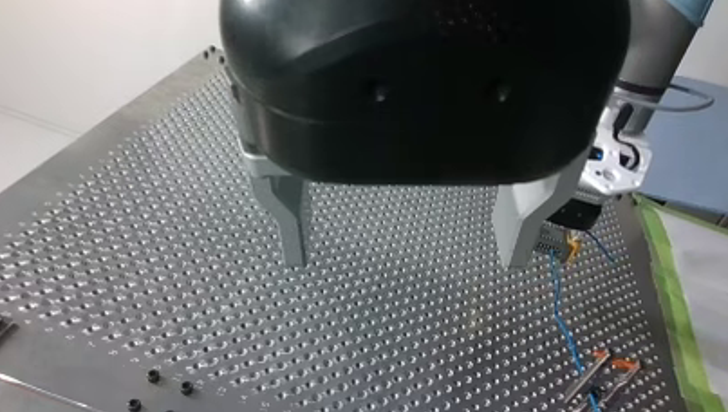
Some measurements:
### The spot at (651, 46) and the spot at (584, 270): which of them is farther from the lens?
The spot at (584, 270)

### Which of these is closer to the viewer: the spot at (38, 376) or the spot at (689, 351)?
The spot at (38, 376)

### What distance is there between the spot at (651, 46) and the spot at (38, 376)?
Approximately 60.0 centimetres

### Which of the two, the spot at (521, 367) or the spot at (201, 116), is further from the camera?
The spot at (201, 116)

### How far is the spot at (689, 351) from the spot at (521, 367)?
Approximately 25.5 centimetres

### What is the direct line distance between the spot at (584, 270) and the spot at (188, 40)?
Approximately 122.5 centimetres

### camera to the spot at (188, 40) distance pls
Approximately 153.0 centimetres

